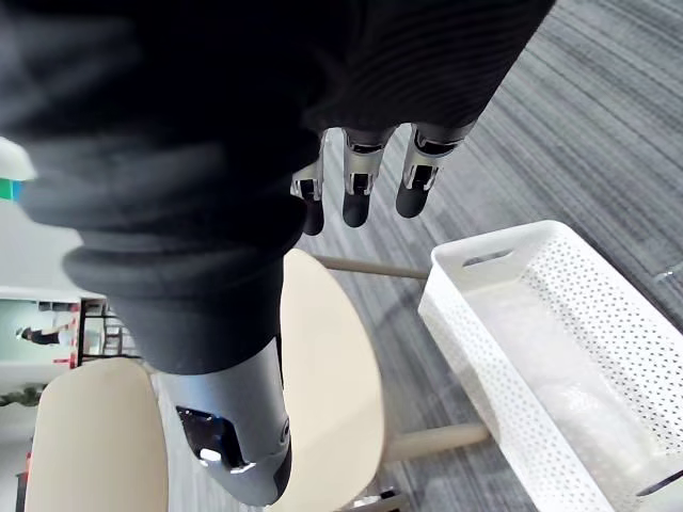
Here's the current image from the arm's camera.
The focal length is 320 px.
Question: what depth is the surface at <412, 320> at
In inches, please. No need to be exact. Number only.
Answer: 32

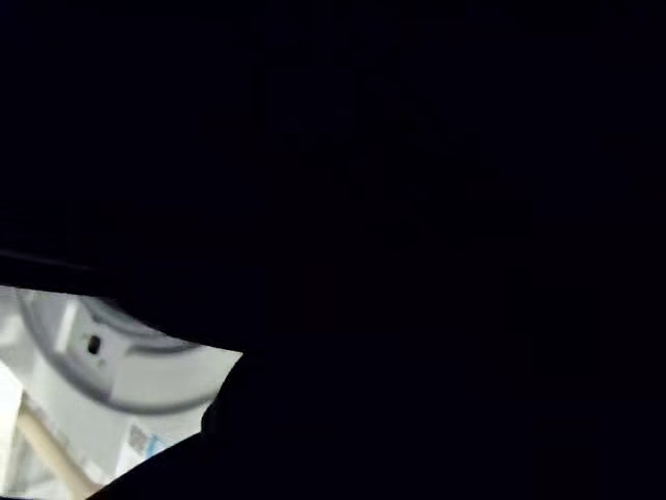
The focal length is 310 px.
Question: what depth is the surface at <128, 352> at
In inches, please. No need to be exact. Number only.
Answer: 9

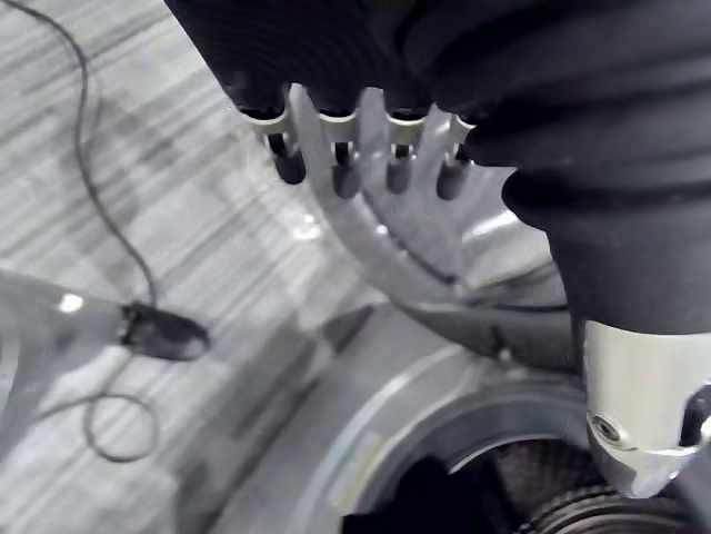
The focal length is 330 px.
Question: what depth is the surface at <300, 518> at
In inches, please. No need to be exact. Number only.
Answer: 17

